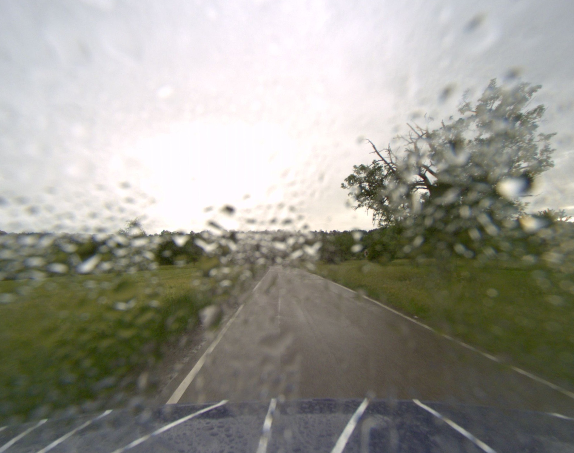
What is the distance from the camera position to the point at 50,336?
3957 mm

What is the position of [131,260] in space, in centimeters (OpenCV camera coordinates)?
(-2933, 645, 5020)

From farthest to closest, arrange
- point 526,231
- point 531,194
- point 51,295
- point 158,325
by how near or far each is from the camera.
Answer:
point 526,231 → point 531,194 → point 51,295 → point 158,325

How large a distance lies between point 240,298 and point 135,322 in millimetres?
6607

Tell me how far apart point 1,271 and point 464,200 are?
207 feet

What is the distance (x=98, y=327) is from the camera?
4202mm

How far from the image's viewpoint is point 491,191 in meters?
12.6

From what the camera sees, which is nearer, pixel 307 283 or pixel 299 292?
pixel 299 292

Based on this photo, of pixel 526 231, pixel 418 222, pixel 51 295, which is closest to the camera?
pixel 51 295

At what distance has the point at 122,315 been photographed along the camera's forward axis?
5465mm

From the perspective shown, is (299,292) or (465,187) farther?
(465,187)

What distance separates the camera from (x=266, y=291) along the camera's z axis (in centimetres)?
1319

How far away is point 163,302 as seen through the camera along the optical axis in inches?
270

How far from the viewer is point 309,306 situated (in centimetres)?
834

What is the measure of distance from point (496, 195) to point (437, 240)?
296 cm

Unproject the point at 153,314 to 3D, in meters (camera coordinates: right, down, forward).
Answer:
(-2.89, 1.91, 5.66)

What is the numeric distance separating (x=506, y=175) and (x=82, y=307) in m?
17.5

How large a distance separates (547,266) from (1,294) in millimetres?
38556

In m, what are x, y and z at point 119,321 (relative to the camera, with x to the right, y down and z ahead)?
(-3.29, 1.88, 5.09)

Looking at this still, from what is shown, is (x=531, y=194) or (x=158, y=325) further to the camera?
(x=531, y=194)

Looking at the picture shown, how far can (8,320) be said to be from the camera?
6.50 meters

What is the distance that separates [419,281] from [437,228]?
3.07 metres

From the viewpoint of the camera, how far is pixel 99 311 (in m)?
6.58
